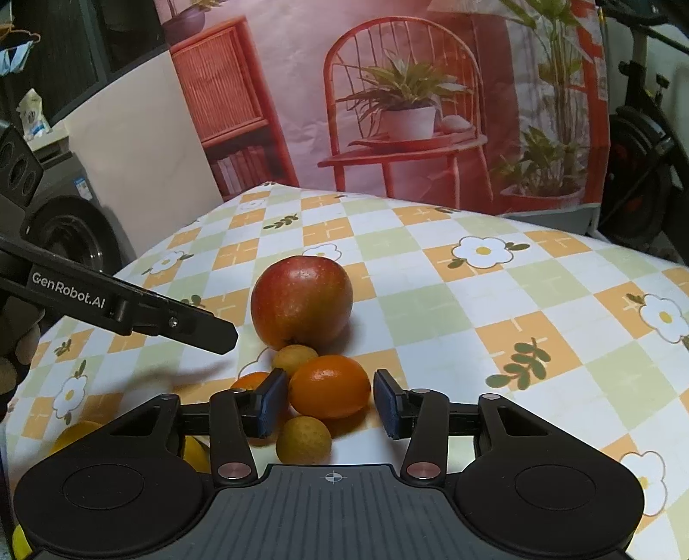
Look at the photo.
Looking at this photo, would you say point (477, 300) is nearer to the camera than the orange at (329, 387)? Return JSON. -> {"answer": false}
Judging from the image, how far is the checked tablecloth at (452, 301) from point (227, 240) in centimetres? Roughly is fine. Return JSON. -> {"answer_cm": 31}
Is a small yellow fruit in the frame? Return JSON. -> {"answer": true}
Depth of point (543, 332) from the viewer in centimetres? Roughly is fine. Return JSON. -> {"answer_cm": 18}
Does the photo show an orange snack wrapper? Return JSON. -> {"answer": false}
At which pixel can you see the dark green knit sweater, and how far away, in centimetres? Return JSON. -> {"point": null, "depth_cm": null}
